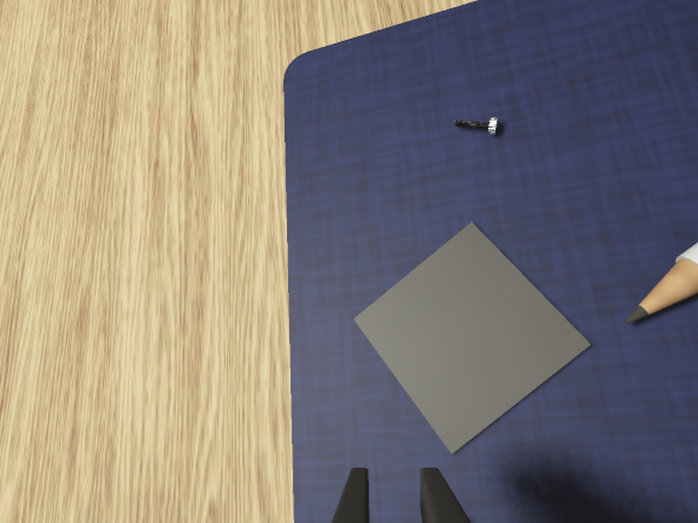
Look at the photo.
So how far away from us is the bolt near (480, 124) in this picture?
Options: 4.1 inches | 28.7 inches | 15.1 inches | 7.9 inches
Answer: 7.9 inches
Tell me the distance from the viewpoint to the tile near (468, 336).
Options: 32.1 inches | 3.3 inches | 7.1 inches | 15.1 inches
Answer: 7.1 inches
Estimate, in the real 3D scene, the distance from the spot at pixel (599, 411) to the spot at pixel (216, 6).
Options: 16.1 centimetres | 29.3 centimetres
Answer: 29.3 centimetres
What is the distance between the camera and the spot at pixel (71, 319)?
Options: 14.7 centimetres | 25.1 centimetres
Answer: 25.1 centimetres
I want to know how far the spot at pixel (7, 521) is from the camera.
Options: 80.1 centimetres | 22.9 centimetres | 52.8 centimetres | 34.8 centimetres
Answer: 22.9 centimetres
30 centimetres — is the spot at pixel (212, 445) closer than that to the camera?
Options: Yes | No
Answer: Yes
